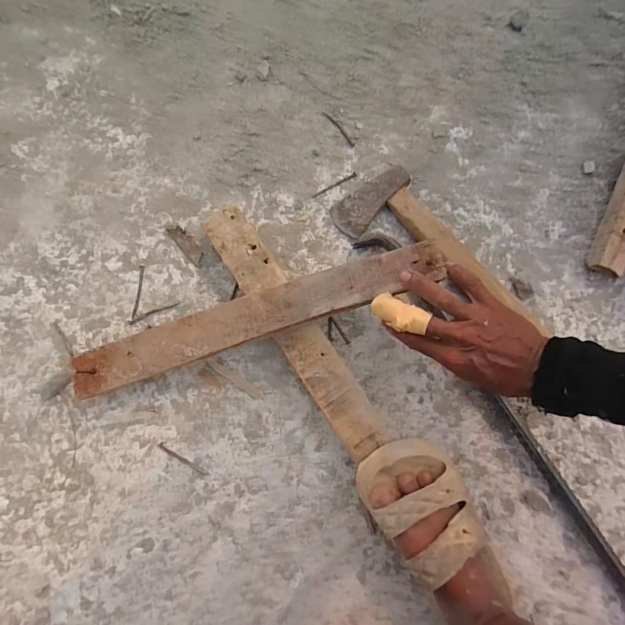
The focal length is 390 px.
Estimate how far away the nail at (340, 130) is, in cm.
57.7
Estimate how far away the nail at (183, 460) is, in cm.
49.2
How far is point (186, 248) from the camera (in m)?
0.538
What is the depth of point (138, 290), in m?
0.530
